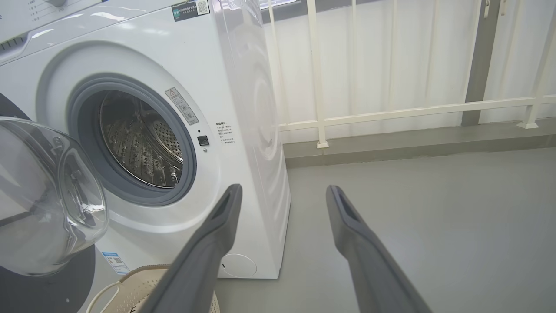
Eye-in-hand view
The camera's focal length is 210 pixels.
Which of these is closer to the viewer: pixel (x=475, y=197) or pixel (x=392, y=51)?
pixel (x=475, y=197)
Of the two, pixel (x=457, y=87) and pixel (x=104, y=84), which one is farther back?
pixel (x=457, y=87)
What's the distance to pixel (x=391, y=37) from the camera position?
109.3 centimeters
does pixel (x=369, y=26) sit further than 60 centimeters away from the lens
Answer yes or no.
yes
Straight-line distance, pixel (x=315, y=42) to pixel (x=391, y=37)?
40.0 centimeters
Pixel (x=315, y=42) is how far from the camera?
110.2 centimeters
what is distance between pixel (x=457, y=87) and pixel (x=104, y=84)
153.6 centimeters
